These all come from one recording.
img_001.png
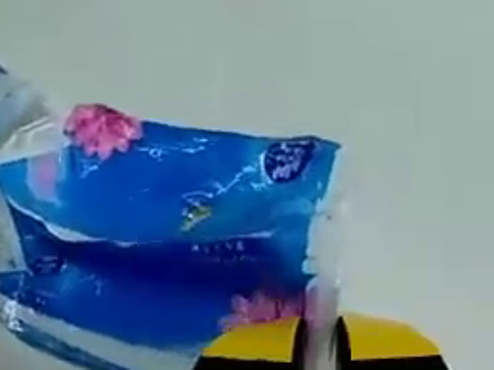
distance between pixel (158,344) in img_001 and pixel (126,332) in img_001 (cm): 1.3
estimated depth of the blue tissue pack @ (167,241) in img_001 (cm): 13.4
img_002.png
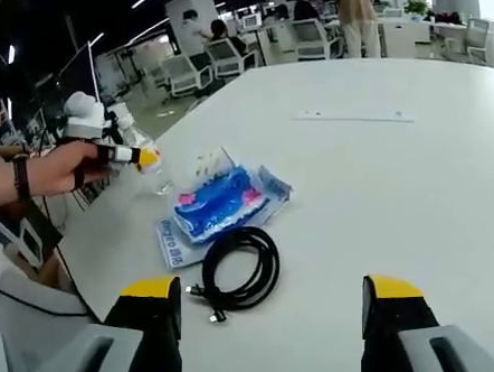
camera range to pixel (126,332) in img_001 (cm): 13.3
